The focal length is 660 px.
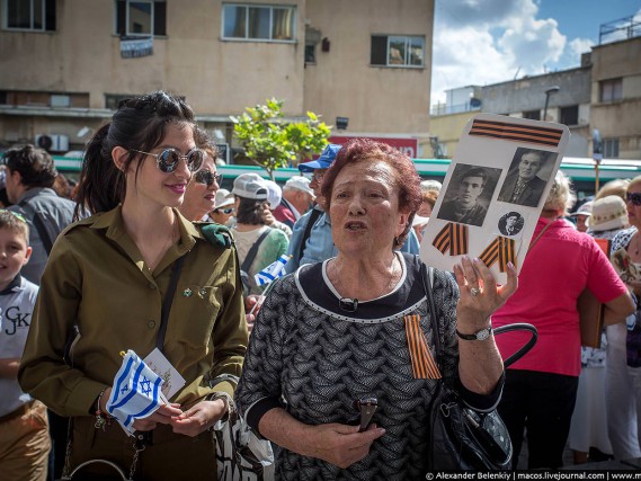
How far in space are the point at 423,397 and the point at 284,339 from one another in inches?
20.7

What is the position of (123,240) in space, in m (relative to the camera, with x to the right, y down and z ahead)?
(-0.75, 0.00, 2.53)

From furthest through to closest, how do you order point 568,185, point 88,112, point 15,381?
point 88,112, point 568,185, point 15,381

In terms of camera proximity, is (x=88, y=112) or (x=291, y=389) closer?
(x=291, y=389)

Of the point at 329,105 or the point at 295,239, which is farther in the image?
the point at 329,105

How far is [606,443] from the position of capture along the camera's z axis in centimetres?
571

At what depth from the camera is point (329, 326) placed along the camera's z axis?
2330mm

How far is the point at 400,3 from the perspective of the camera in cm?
2433

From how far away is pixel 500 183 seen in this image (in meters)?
2.02

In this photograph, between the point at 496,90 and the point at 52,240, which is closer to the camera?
the point at 52,240

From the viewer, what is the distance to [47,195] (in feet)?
16.6

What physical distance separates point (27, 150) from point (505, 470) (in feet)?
14.6

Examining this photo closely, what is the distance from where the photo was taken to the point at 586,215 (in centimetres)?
882

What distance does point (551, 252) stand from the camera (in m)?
4.06

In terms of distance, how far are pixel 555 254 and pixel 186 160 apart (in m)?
2.45

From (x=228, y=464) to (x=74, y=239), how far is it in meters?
1.07

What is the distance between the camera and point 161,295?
8.29ft

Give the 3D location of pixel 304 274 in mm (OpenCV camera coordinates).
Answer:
(-60, 128, 2508)

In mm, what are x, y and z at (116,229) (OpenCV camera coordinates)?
(-785, -43, 2544)

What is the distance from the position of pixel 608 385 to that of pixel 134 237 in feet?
14.1

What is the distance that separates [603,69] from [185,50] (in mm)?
23274

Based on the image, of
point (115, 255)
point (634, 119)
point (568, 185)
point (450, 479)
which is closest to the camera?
point (450, 479)

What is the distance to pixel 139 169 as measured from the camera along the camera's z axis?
2.61m
